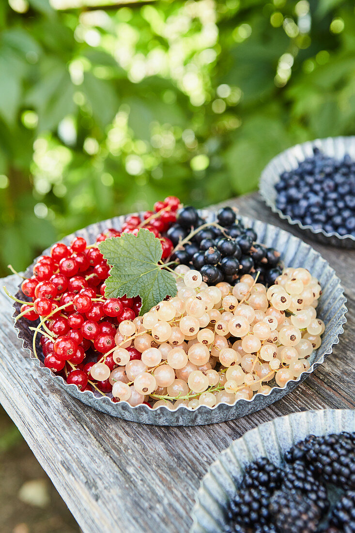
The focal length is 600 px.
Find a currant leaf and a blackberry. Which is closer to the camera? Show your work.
Currant leaf: pixel (137, 268), depth ~ 32.7 cm
Blackberry: pixel (305, 484), depth ~ 25.6 cm
Compare the depths: 25.6 < 32.7
Closer: blackberry
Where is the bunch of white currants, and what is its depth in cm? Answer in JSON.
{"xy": [217, 341], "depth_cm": 31.6}
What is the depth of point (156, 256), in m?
0.33
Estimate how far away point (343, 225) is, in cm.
42.5
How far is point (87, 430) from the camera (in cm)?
30.2
